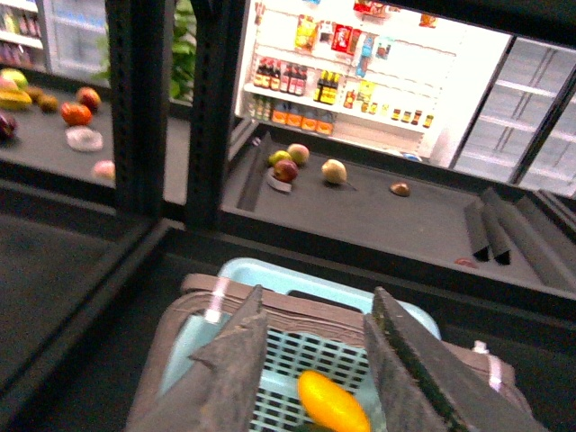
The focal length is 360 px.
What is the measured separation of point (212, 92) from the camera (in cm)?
69.0

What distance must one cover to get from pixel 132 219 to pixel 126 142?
0.177 meters

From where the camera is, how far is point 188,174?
2.570ft

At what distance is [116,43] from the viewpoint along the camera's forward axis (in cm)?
65.6

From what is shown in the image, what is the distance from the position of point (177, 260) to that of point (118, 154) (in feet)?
0.901

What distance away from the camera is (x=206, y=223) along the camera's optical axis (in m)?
0.838

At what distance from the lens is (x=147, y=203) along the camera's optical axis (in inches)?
32.41

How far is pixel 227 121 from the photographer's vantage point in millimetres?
723

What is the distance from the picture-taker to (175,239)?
0.841 m

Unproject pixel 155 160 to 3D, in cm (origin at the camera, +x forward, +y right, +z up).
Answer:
(78.3, -28.9, 13.2)

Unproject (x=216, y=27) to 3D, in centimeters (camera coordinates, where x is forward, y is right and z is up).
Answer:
(63.1, -12.6, 34.3)

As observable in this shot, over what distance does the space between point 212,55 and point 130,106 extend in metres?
0.196

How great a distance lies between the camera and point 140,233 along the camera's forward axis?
2.578 ft
